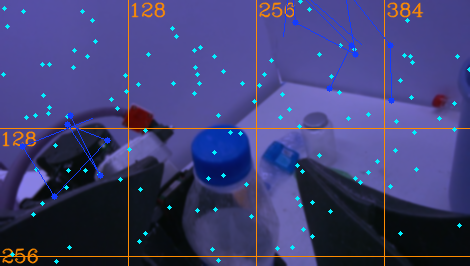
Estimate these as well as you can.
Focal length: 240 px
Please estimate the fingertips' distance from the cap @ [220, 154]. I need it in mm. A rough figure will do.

37mm

